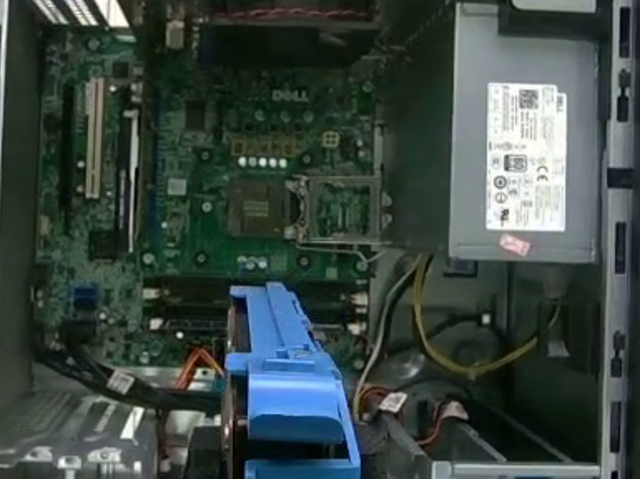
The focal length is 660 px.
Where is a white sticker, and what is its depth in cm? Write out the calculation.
Position in the image: (527, 112)
Opposite edges: (526, 85), (526, 230)
Size in pixels = 230 - 85 = 145 px
Actual size ≈ 7.7 cm
Distance = focal length · actual size / size in pixels = 660 · 7.7 / 145 = 35.0 cm
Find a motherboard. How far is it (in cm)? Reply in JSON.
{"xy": [198, 177], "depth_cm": 48.5}
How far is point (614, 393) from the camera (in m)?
0.336
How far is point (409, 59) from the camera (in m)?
0.425
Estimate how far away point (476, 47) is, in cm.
34.9
